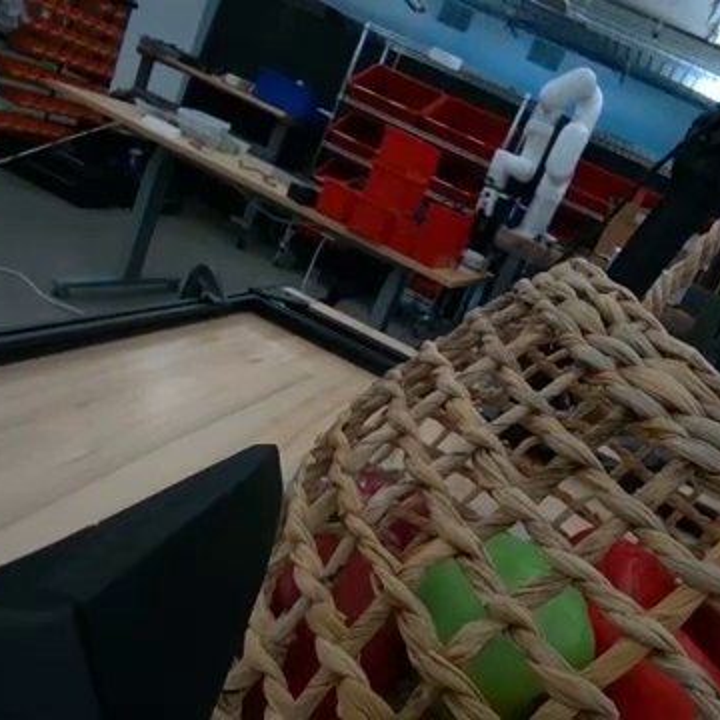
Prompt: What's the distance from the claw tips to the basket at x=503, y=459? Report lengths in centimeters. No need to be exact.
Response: Estimated at 6 centimetres.

